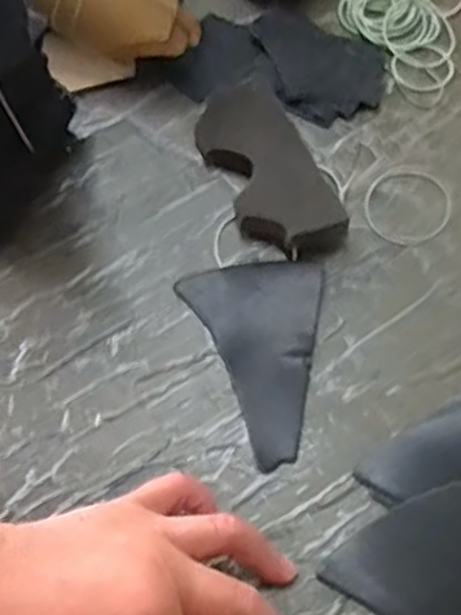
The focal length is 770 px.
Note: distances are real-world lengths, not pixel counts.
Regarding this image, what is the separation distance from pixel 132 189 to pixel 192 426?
0.164m

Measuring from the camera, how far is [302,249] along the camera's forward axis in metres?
0.455

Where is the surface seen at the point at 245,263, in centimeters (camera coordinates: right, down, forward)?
(0.9, -2.6, 46.1)

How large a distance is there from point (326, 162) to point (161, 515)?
0.828 ft

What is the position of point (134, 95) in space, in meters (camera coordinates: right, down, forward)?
(-0.065, -0.143, 0.531)

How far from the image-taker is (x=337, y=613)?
365 millimetres

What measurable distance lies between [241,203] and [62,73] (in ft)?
0.521

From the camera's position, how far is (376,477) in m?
0.394

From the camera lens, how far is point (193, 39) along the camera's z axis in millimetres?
506

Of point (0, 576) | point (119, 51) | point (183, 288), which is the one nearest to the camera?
point (0, 576)

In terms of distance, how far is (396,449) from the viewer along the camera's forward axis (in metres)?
0.399

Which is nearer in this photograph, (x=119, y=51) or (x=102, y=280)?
(x=102, y=280)

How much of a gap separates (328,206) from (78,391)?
0.577 ft

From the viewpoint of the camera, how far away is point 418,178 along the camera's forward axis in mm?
485

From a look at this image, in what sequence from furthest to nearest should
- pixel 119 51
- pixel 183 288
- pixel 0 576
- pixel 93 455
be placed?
1. pixel 119 51
2. pixel 183 288
3. pixel 93 455
4. pixel 0 576

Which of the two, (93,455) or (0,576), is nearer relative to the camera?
(0,576)

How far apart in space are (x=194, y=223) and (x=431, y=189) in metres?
0.150

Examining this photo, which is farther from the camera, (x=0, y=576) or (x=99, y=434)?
(x=99, y=434)

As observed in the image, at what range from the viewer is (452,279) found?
0.449 m

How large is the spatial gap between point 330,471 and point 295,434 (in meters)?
0.028

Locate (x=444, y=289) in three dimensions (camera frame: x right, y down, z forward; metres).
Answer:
(0.125, -0.010, 0.447)

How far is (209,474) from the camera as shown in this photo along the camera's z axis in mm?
400

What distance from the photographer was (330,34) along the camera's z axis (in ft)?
1.770
